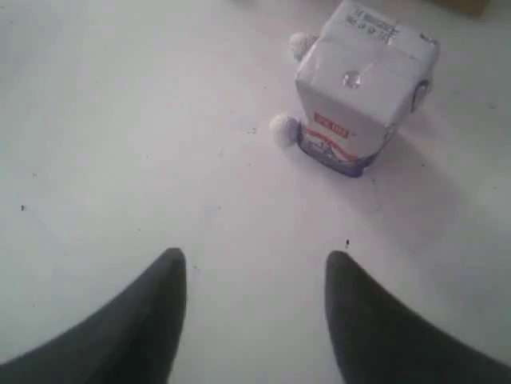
the small carton at (x=359, y=95) side relative to gripper (left/right):
right
the small carton at (x=359, y=95) forward offset from fingertips along the gripper's axis:
46 millimetres
